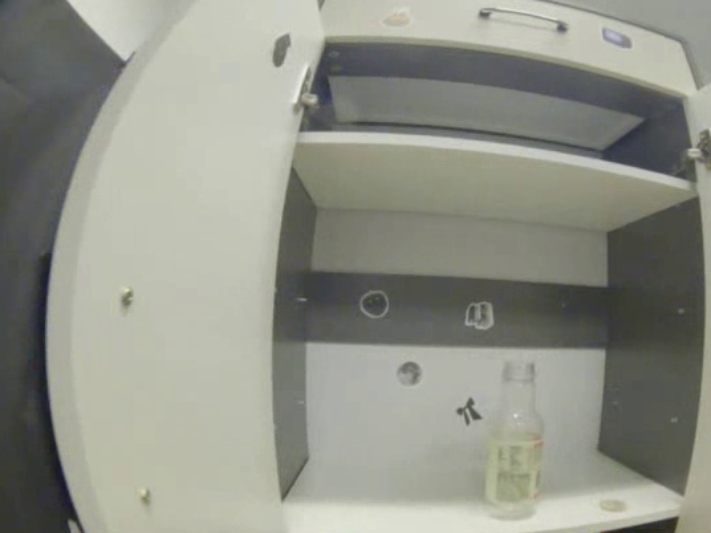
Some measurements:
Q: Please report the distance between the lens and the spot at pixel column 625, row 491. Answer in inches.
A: 16 inches
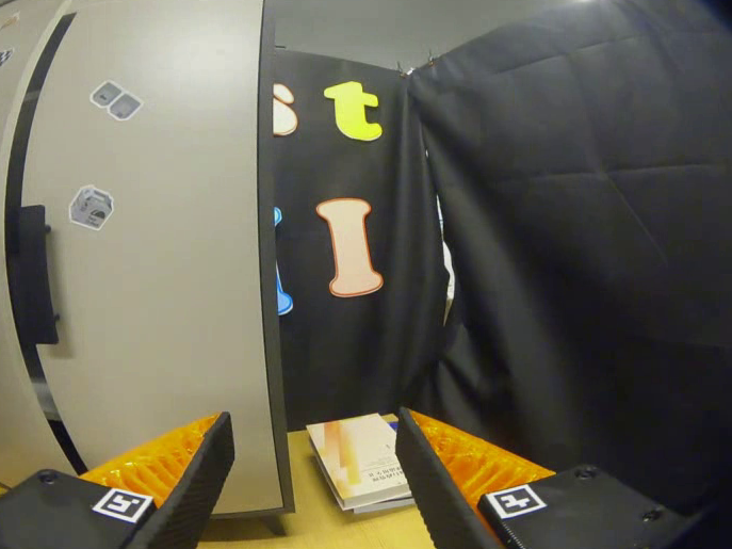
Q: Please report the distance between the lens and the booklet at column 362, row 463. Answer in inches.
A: 21 inches
